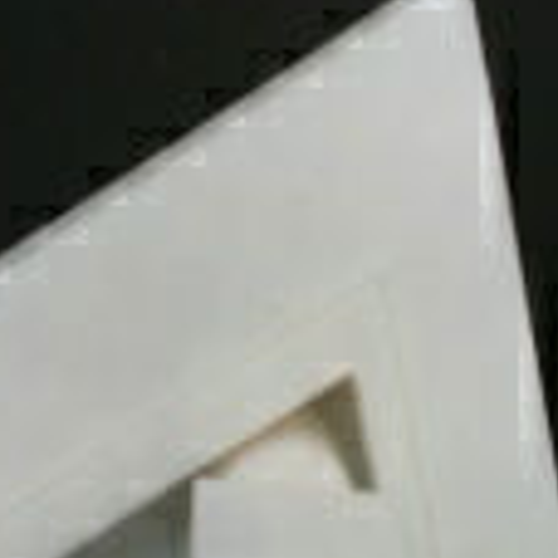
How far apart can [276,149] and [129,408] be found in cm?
3.1

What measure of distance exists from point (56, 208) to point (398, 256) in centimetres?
6.5

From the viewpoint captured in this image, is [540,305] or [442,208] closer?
[442,208]

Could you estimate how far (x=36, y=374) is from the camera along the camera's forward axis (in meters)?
0.115

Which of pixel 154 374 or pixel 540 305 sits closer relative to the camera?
pixel 154 374

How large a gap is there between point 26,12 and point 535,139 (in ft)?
0.312

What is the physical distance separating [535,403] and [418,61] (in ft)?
0.116

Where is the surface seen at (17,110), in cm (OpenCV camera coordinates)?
(-4.8, -1.7, 14.0)

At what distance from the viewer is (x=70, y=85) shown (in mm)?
141

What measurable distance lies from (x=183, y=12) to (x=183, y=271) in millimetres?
37

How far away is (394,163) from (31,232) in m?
0.068

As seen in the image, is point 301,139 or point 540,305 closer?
point 301,139

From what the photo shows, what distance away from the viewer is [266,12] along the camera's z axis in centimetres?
14.2

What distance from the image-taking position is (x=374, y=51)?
0.378ft

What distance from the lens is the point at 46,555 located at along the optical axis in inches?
4.65

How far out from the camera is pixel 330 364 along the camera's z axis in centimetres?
11.9

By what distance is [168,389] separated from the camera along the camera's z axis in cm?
11.7

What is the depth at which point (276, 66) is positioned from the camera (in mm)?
143

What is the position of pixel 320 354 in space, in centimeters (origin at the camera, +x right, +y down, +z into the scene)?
(0.6, 0.7, 11.8)

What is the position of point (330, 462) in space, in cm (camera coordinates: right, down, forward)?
(0.8, 1.7, 12.6)

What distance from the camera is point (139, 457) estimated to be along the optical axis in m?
0.118
